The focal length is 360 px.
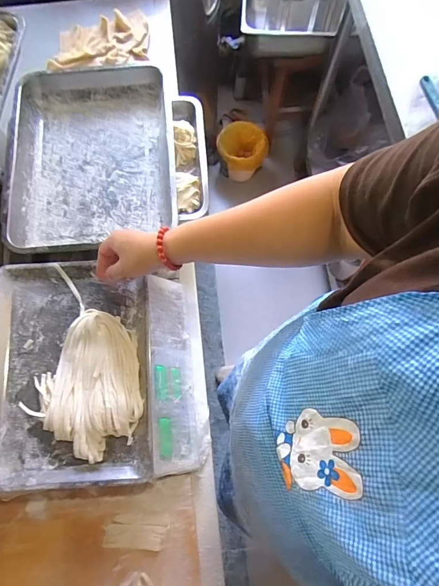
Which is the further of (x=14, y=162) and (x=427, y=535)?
(x=14, y=162)

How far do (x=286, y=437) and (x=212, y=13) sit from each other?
4.912 ft

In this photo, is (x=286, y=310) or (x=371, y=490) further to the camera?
(x=286, y=310)

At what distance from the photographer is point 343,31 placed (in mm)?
1305

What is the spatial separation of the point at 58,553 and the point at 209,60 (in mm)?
1735

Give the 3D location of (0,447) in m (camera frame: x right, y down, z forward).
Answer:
(-0.318, 0.225, 0.476)

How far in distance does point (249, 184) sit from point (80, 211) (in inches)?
47.02

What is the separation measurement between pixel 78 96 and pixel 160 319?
0.500m

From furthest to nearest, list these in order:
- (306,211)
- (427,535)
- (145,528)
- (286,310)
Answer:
(286,310) → (145,528) → (306,211) → (427,535)

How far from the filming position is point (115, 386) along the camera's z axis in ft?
1.637

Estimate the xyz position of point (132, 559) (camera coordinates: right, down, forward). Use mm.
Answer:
(-134, 409, 496)

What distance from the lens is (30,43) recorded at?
92.4 cm

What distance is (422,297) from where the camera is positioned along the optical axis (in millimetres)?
241

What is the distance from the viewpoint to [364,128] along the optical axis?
4.943 feet

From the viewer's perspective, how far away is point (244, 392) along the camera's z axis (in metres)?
0.477

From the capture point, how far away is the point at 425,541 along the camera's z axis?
0.200m

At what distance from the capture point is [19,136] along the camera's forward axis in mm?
701

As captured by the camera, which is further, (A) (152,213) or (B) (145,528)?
(A) (152,213)

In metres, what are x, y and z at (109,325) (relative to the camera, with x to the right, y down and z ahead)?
(-0.169, 0.052, 0.534)

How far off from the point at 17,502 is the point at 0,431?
141mm

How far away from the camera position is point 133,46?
949 millimetres

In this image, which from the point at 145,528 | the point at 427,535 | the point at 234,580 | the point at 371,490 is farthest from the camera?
the point at 234,580

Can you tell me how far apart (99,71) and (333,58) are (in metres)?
0.964
